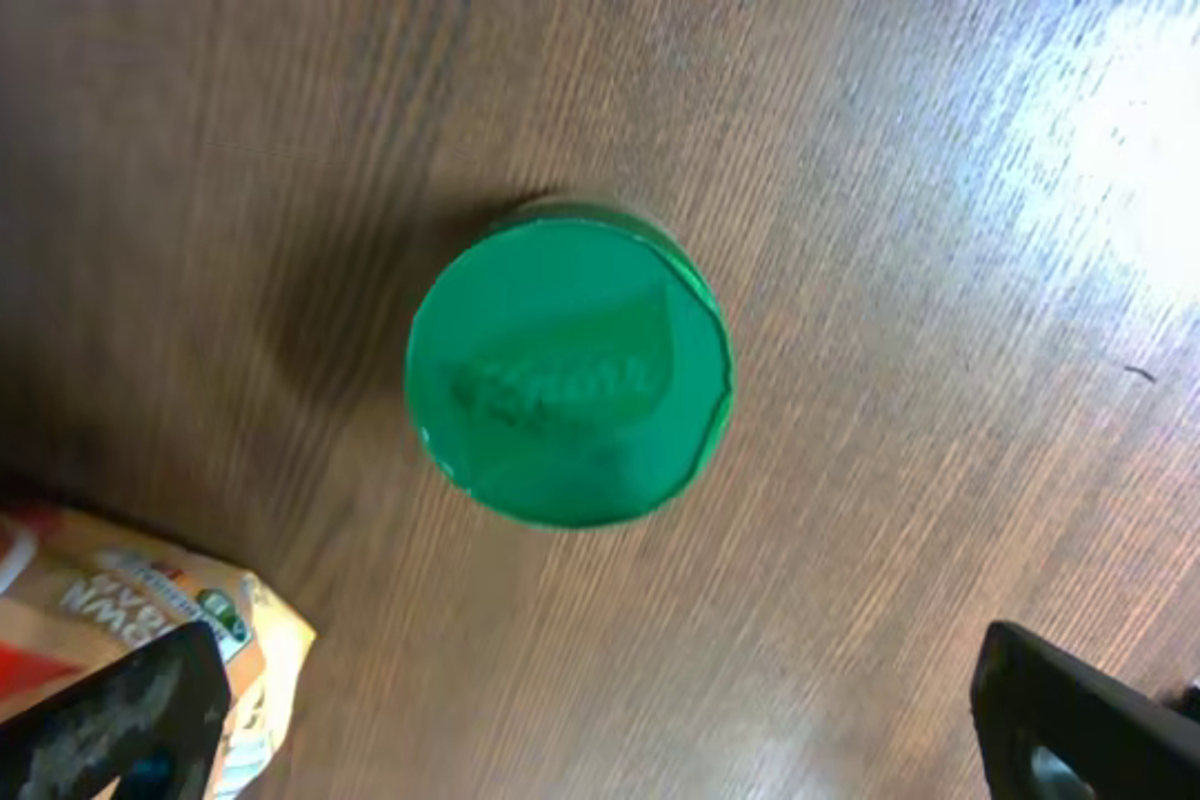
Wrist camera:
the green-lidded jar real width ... 6.6 cm
